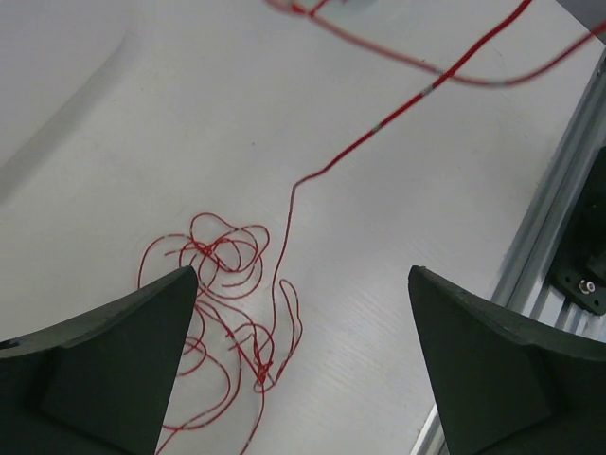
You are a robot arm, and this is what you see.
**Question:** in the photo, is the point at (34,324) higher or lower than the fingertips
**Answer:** lower

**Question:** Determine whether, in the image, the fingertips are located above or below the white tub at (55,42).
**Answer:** below

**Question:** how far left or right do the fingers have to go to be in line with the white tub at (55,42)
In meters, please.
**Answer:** left by 0.198m

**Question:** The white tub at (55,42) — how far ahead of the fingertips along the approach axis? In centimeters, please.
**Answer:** 22.2cm

